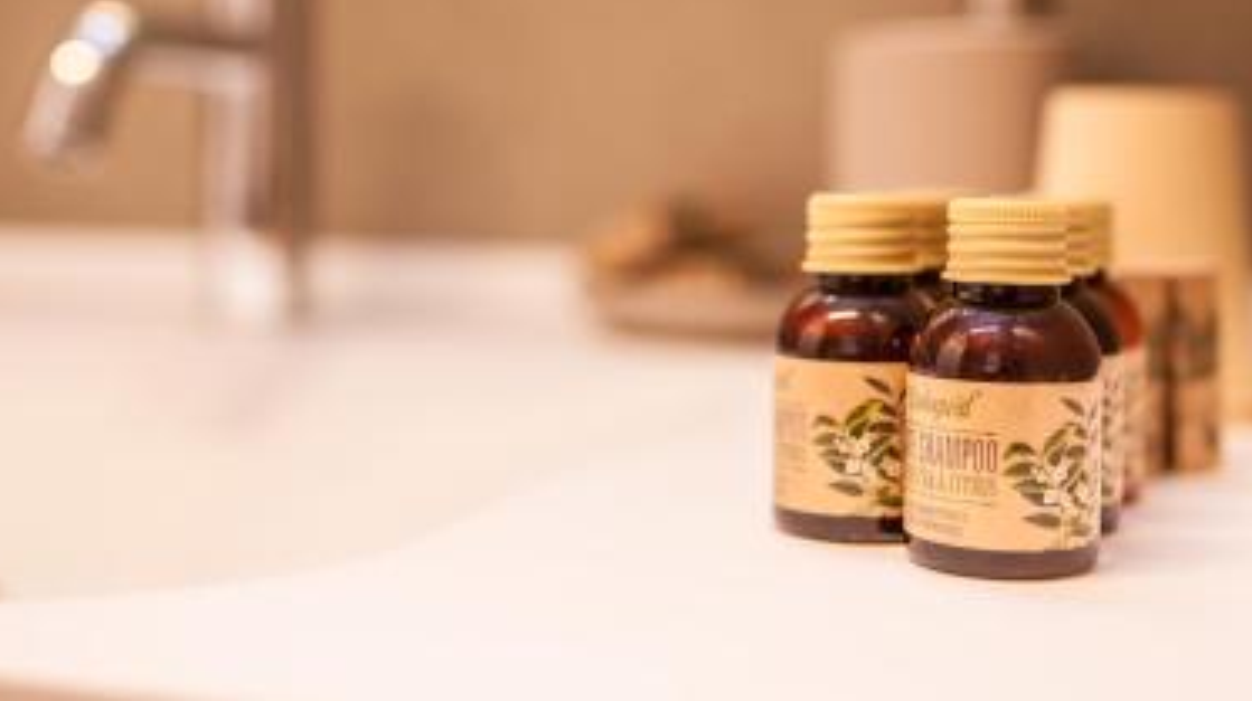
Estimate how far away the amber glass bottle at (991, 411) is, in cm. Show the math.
Endpoints: (1003, 197), (1003, 581)
Physical size ≈ 9.8 cm
Apparent size = 581 − 197 = 384 px
Focal length ≈ 1630 px
Depth = focal length × physical size ÷ apparent size = 1630 × 9.8 ÷ 384 = 41.6 cm
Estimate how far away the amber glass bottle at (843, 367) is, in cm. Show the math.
Endpoints: (872, 191), (828, 543)
Physical size ≈ 9.9 cm
Apparent size = √((872 − 828)² + (543 − 191)²) = 355 px
Depth = focal length × physical size ÷ apparent size = 1630 × 9.9 ÷ 355 = 45.5 cm
